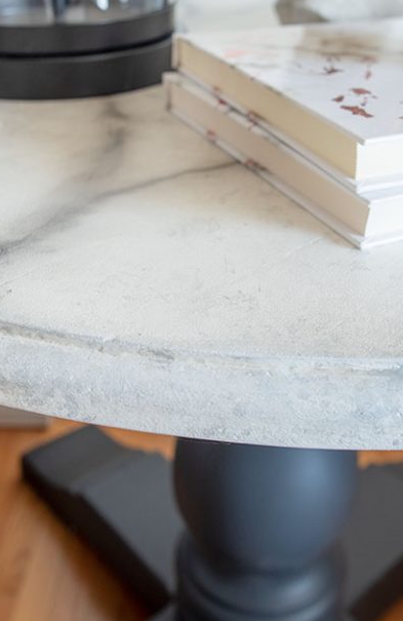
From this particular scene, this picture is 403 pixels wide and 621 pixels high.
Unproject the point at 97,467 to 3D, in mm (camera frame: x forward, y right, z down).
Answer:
(944, -117, 176)

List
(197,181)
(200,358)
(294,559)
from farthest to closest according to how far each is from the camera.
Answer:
(294,559) > (197,181) > (200,358)

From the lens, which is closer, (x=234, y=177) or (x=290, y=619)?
(x=234, y=177)

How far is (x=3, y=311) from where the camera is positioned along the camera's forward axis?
294 mm

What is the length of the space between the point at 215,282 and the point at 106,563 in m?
0.65

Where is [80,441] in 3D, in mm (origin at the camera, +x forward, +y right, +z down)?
(998, -145, 156)

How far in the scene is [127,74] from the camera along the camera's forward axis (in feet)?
1.84

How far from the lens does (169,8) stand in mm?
599

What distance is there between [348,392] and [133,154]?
229 mm

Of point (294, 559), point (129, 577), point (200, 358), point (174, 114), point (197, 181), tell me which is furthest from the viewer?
point (129, 577)

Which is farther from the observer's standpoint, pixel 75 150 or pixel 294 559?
pixel 294 559

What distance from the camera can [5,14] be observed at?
0.63m

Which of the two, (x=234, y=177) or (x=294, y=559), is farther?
(x=294, y=559)

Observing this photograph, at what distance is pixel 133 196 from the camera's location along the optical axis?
0.39 m

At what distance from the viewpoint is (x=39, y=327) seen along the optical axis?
29 cm

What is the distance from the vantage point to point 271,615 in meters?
0.65

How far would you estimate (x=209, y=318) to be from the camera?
0.29 m

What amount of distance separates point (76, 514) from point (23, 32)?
1.85 ft

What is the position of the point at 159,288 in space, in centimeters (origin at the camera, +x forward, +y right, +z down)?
(31, -2, -1)

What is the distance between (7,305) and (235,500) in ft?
1.03

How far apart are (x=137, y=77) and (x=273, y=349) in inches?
13.8

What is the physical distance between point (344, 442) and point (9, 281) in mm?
139

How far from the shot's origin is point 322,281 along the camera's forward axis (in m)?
0.32
